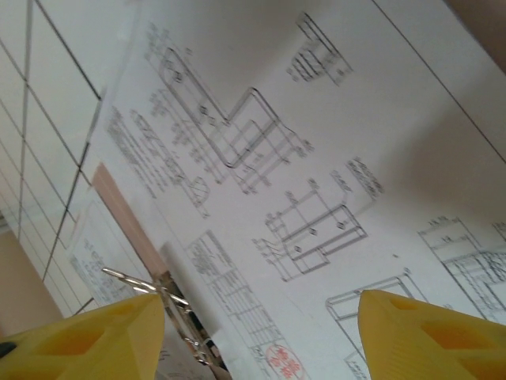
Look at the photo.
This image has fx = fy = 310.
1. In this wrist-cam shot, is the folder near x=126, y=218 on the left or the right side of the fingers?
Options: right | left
left
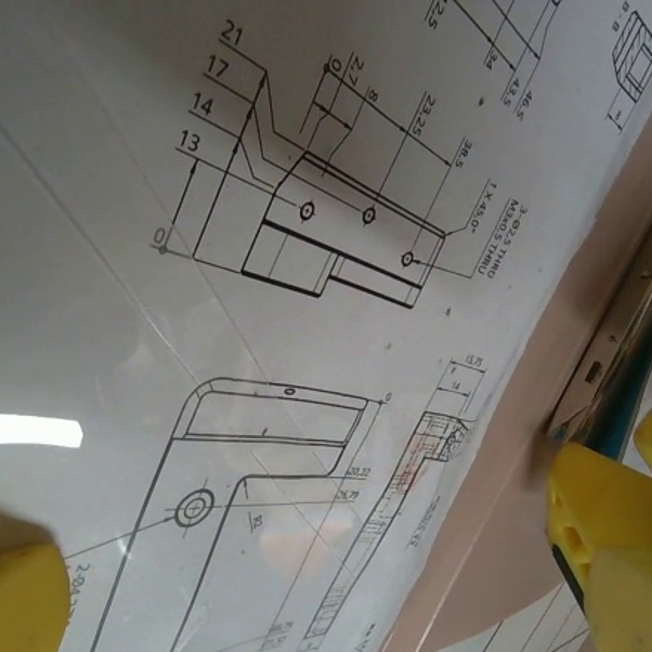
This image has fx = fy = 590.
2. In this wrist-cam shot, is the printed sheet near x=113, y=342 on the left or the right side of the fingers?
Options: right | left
left
